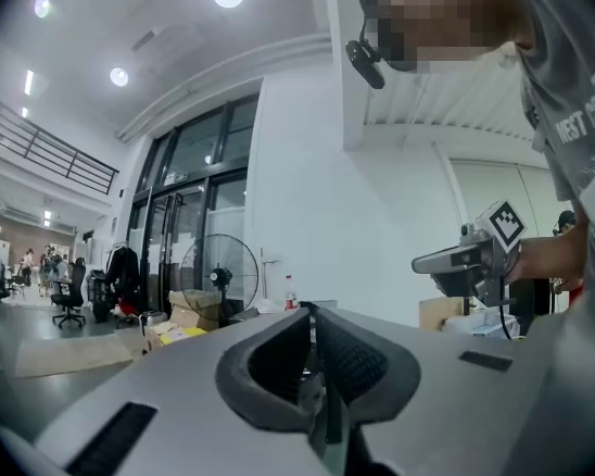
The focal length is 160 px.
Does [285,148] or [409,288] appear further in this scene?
[285,148]

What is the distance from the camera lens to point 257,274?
1.62 metres

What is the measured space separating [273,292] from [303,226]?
72.6 cm

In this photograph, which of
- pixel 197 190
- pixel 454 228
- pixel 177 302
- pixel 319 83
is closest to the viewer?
pixel 454 228

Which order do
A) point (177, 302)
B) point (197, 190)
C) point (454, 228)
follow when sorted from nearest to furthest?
1. point (454, 228)
2. point (177, 302)
3. point (197, 190)

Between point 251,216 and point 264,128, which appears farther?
point 264,128

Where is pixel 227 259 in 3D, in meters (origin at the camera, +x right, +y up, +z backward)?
(-0.946, -0.290, -2.153)

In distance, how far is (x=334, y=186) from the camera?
1.61 m

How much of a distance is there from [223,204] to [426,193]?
2.68 metres

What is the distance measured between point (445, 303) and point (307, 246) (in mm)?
1464

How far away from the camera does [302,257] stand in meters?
1.58

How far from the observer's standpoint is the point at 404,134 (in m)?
1.40

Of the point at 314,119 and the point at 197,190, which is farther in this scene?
the point at 197,190

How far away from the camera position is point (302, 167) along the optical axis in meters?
1.73

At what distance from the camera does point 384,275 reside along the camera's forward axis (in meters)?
1.36

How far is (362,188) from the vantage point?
1534 mm

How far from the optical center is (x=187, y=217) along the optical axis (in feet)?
8.19

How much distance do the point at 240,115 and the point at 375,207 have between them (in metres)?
3.10

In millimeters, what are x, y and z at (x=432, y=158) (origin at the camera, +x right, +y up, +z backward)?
(1538, 914, -1387)

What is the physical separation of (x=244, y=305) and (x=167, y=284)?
175.6 cm

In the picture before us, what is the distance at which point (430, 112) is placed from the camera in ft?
3.82

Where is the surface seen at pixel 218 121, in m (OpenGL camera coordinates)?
(-1.689, 2.380, -2.804)

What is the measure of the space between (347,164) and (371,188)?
37.5 cm
